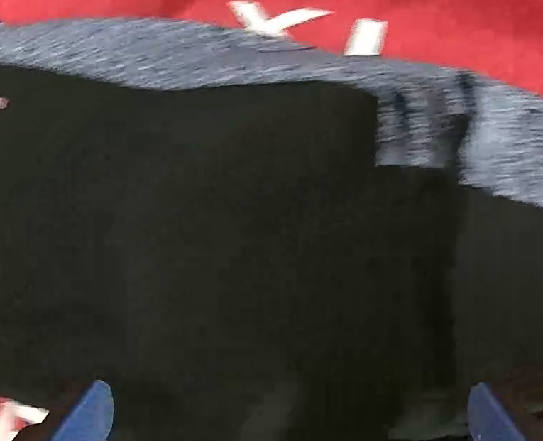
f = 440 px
Given the spot at x=475, y=8 and the spot at x=170, y=331, return the one farther from the camera.
=> The spot at x=475, y=8
Given the spot at x=221, y=398 and the spot at x=497, y=3, return the one farther from the camera.
=> The spot at x=497, y=3
Depth to the spot at x=261, y=283, please.
=> 0.162 metres
What's the distance to the spot at x=169, y=393 from the camera position?
=> 0.149 metres
0.36 metres — is the spot at x=252, y=258 closer than that to the camera? (yes/no)
=> Yes
